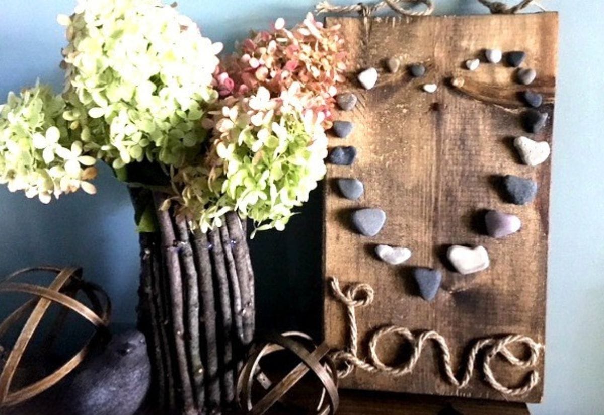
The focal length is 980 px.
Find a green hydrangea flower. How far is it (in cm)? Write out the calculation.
Location: (256, 162)
Edges: (193, 219), (311, 111)
Span in pixels = sqrt((311 - 193)^2 + (219 - 111)^2) = 160 px
Physical span ≈ 14.7 cm
Distance = focal length * physical span / span in pixels = 980 * 14.7 / 160 = 90.0 cm
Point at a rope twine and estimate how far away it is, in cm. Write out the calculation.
Location: (421, 341)
Edges: (348, 329), (538, 376)
Span in pixels = sqrt((538 - 348)^2 + (376 - 329)^2) = 196 px
Physical span ≈ 21.2 cm
Distance = focal length * physical span / span in pixels = 980 * 21.2 / 196 = 106.0 cm
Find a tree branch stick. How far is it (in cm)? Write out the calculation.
Location: (192, 311)
Edges: (181, 217), (201, 409)
Span in pixels = sqrt((201 - 181)^2 + (409 - 217)^2) = 193 px
Physical span ≈ 19.8 cm
Distance = focal length * physical span / span in pixels = 980 * 19.8 / 193 = 100.5 cm
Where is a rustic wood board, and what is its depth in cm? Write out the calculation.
Location: (441, 190)
Edges: (432, 393), (450, 18)
Span in pixels = sqrt((450 - 432)^2 + (393 - 18)^2) = 375 px
Physical span ≈ 39.9 cm
Distance = focal length * physical span / span in pixels = 980 * 39.9 / 375 = 104.3 cm
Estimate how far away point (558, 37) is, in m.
1.040
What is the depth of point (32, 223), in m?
1.190
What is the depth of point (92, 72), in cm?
89.0
